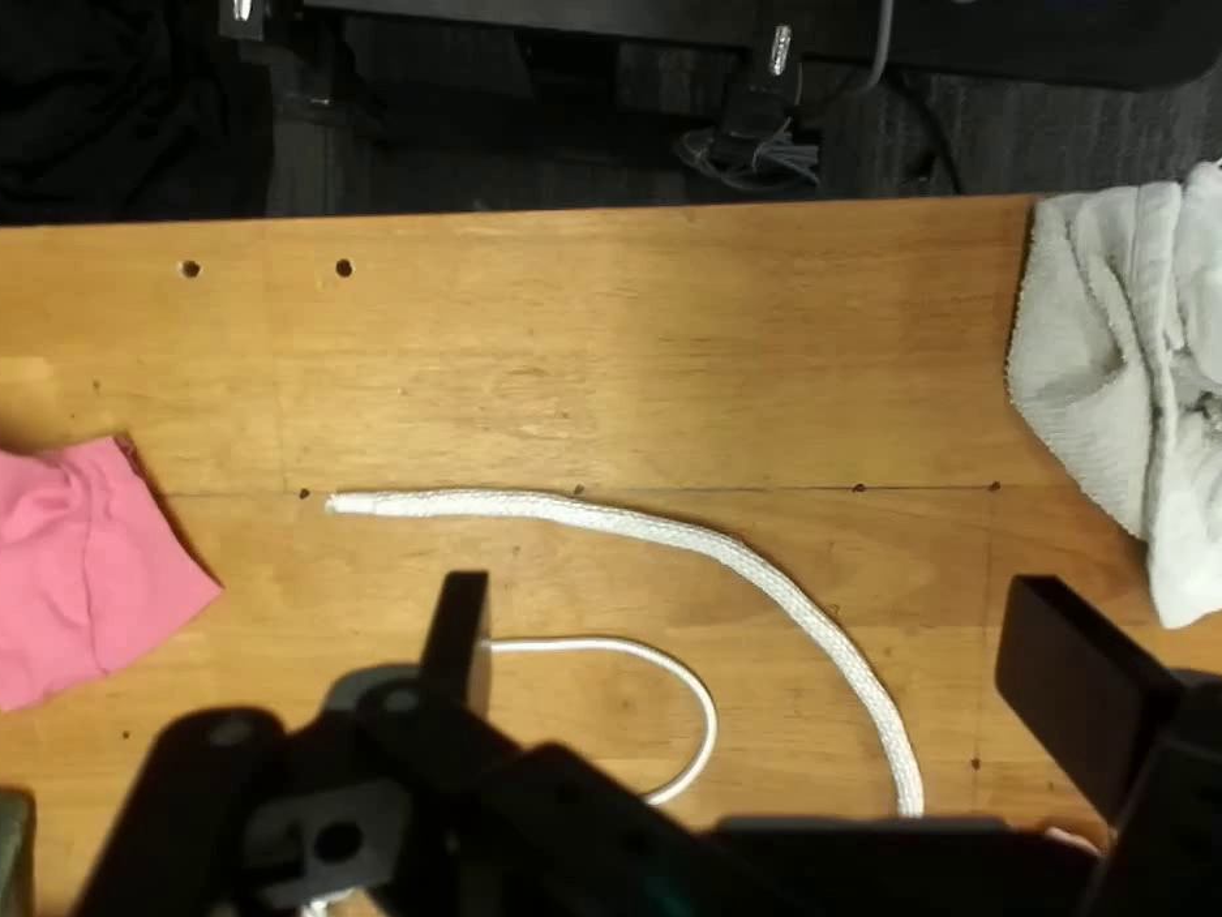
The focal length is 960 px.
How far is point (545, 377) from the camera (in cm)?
49.4
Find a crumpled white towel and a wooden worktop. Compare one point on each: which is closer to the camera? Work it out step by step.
Crumpled white towel: at (1217, 380), depth ≈ 42.4 cm
Wooden worktop: at (643, 352), depth ≈ 48.9 cm
Comparison: 42.4 < 48.9
Closer: crumpled white towel
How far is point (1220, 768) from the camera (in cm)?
9.6
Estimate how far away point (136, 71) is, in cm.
137.1
